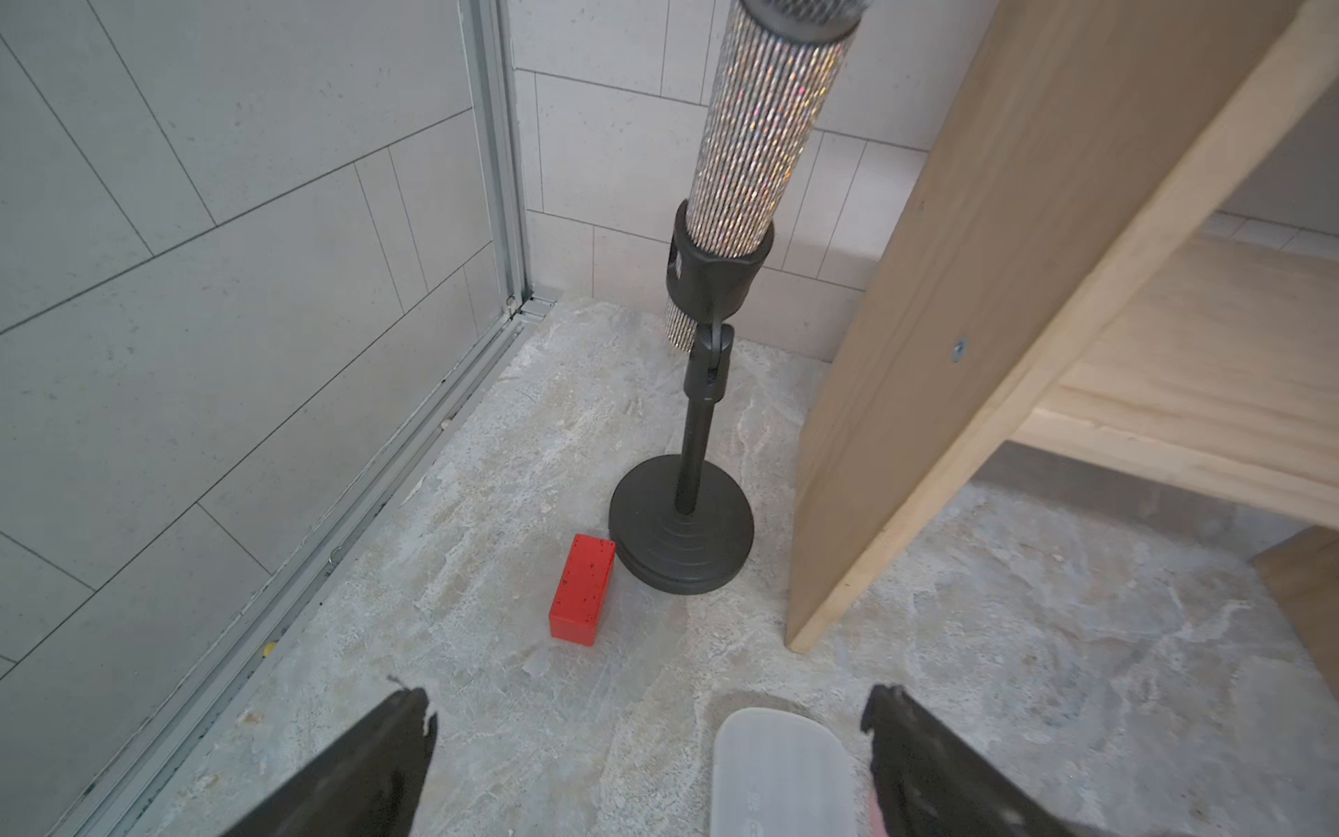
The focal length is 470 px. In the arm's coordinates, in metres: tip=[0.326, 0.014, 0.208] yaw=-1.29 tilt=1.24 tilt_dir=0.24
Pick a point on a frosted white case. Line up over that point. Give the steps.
Frosted white case: at (783, 768)
Where the gripper would land: (609, 834)
Offset right in the picture ≈ 0.095 m
Offset up in the picture ≈ 0.028 m
Picture right, in the arm's axes = (cos(yaw), sin(yaw)) = (cos(-1.29), sin(-1.29)) = (0.277, -0.961)
Picture up, in the arm's axes = (-sin(yaw), cos(yaw)) = (0.961, 0.277)
Move = offset right · picture right + offset up · picture up = 0.095 · (0.277, -0.961) + 0.028 · (0.961, 0.277) = (0.053, -0.084) m
Goal = tip + move = (0.326, 0.014) + (0.053, -0.084) = (0.379, -0.070) m
Length of the move = √(0.053² + (-0.084)²) = 0.099 m
Lined up already (within 0.02 m)? 0.099 ≥ 0.02, so no
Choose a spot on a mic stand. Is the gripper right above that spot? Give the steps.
Mic stand: at (681, 536)
Where the gripper would land: (609, 834)
Offset right in the picture ≈ 0.040 m
Offset up in the picture ≈ 0.154 m
Picture right, in the arm's axes = (cos(yaw), sin(yaw)) = (cos(-1.29), sin(-1.29)) = (0.277, -0.961)
Picture up, in the arm's axes = (-sin(yaw), cos(yaw)) = (0.961, 0.277)
Move = offset right · picture right + offset up · picture up = 0.040 · (0.277, -0.961) + 0.154 · (0.961, 0.277) = (0.159, 0.004) m
Goal = tip + move = (0.326, 0.014) + (0.159, 0.004) = (0.485, 0.018) m
Length of the move = √(0.159² + 0.004²) = 0.159 m
Lined up (within 0.02 m)? 0.159 ≥ 0.02, so no
